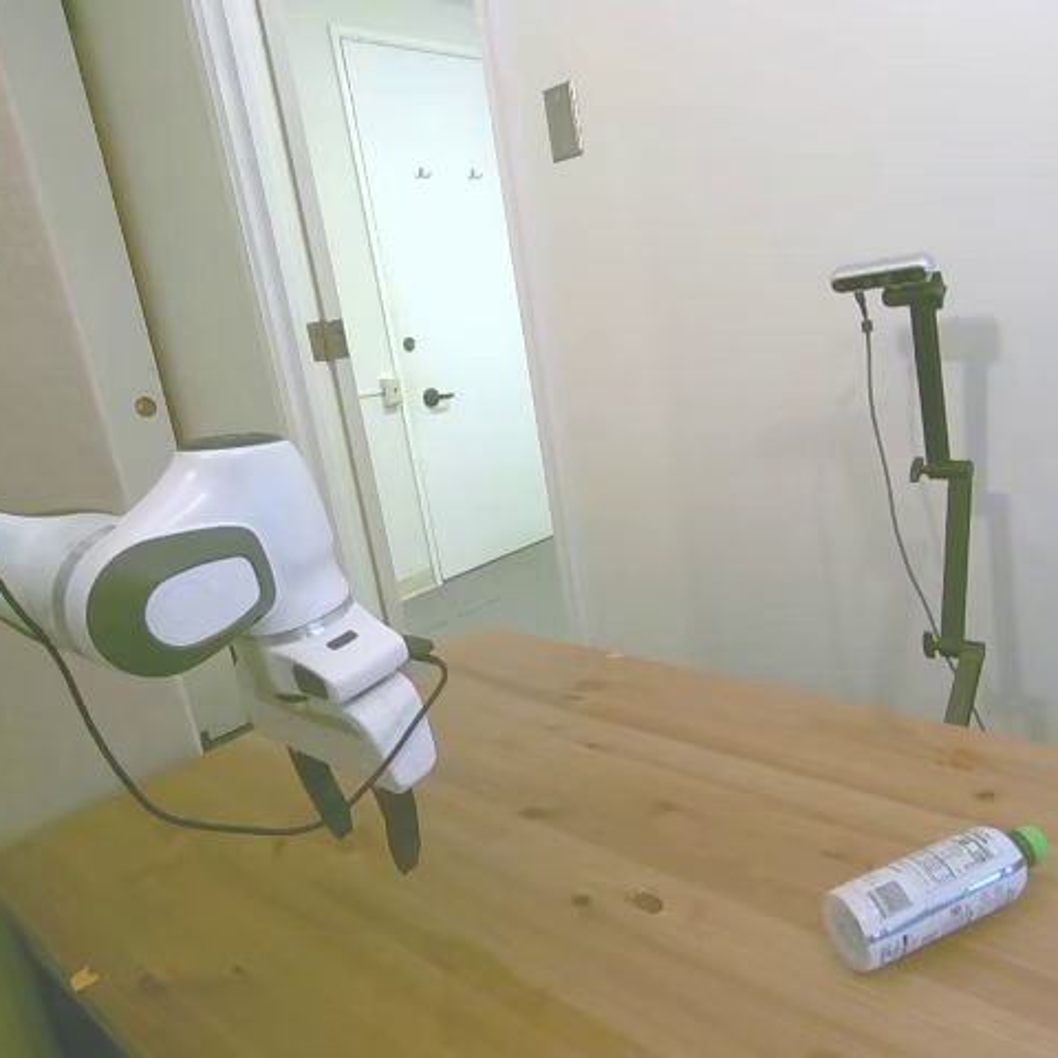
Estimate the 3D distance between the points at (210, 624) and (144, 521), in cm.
7.5
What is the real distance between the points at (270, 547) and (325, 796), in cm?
25.3
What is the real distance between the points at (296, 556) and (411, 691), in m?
0.122
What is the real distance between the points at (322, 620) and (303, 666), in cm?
3.6
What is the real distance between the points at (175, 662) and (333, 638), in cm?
10.9
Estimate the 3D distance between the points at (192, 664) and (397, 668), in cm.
13.3
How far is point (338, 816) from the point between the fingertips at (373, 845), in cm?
4.3
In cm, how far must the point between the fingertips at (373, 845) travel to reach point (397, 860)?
5.2
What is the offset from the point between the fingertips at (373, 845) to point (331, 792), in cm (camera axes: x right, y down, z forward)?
-3.8, -3.9, 1.3
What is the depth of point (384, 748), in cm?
58.9
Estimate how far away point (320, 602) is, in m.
0.607
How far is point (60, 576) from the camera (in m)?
0.532
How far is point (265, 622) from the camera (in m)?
0.590
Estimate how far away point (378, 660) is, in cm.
59.4
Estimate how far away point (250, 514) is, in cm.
56.5
